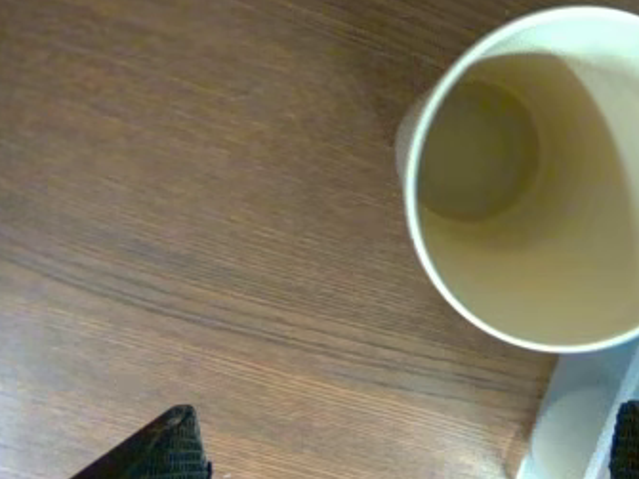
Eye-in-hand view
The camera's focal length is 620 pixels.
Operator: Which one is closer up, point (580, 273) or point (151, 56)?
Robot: Looks like point (580, 273).
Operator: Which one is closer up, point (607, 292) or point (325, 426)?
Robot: Looks like point (607, 292).
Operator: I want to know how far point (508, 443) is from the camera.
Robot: The camera is 13.8 inches from point (508, 443).
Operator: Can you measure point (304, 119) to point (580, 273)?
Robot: It comes to 6.6 inches.
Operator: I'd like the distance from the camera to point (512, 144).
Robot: Its depth is about 12.5 inches.
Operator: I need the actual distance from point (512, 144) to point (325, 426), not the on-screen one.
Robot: I'd say 7.3 inches.
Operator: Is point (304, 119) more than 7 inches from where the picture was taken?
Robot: yes
